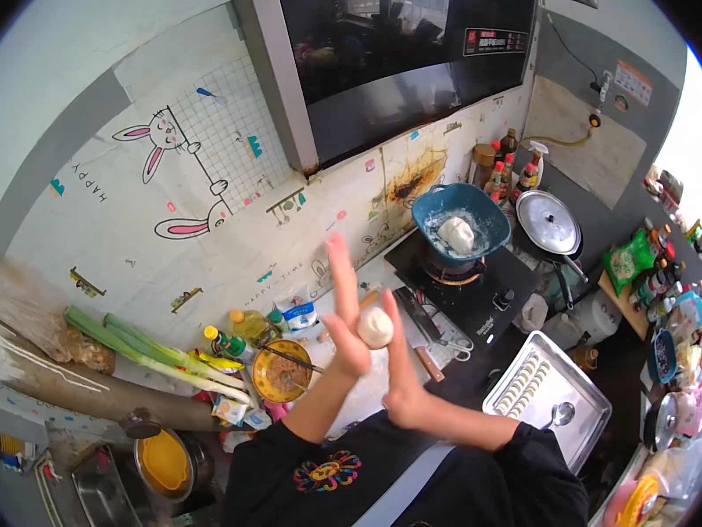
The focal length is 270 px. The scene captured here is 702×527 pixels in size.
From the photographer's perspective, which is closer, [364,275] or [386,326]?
[386,326]

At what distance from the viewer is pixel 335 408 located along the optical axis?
29.7 cm

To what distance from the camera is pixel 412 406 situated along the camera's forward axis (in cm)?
25.0

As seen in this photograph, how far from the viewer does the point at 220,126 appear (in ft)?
1.18

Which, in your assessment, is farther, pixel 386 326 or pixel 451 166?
pixel 451 166

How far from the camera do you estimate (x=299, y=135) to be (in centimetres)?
39.6

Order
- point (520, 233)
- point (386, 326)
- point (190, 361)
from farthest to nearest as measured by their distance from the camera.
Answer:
point (520, 233) → point (190, 361) → point (386, 326)

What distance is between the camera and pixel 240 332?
0.71 m

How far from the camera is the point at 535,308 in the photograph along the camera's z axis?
49.02 inches

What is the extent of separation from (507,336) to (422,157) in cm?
121.6

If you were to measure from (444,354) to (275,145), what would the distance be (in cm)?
70.0

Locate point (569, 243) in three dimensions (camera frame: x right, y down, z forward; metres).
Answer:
(0.803, -0.086, 0.750)

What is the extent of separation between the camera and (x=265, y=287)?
0.70 m

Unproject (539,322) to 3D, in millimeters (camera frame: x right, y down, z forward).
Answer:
(1047, 307, 1211)

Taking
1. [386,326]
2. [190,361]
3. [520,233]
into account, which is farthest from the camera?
[520,233]

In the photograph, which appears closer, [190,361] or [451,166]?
[190,361]

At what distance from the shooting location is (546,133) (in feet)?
3.06

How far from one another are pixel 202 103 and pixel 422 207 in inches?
25.64

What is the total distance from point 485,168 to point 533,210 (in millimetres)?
259

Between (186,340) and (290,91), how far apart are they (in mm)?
658

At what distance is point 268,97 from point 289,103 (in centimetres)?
5.6

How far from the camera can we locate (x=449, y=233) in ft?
2.44

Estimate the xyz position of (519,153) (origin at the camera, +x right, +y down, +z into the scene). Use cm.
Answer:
(91.8, -60.7, 117.8)
